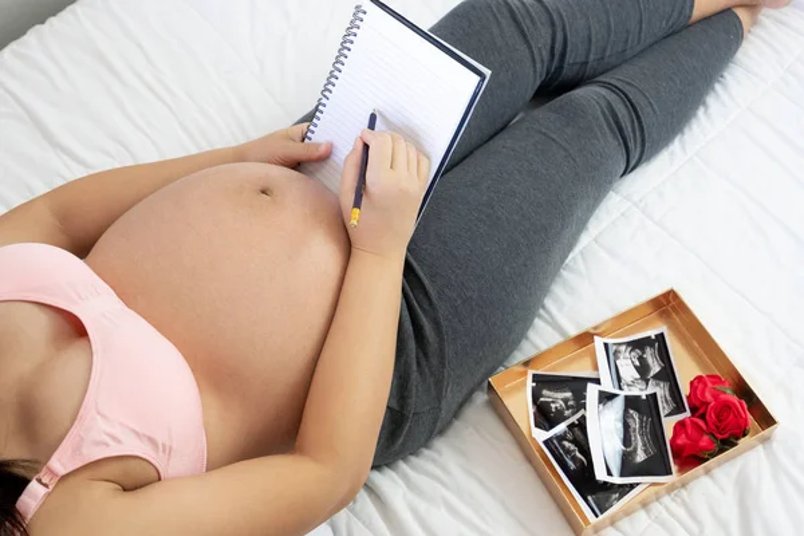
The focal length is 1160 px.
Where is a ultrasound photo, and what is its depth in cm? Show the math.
Position in the image: (583, 471)
Endpoints: (556, 428), (613, 511)
Apparent span = sqrt((613 - 556)**2 + (511 - 428)**2) = 101 px
Physical span ~ 11.2 cm
Depth = focal length * physical span / apparent span = 1160 * 11.2 / 101 = 128.6 cm
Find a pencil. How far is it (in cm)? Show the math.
Position in the image: (362, 177)
Endpoints: (353, 227), (374, 110)
Apparent span = sqrt((374 - 353)**2 + (227 - 110)**2) = 119 px
Physical span ~ 12.4 cm
Depth = focal length * physical span / apparent span = 1160 * 12.4 / 119 = 120.9 cm
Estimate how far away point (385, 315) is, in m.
1.19
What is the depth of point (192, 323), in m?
1.17
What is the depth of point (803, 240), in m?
1.47
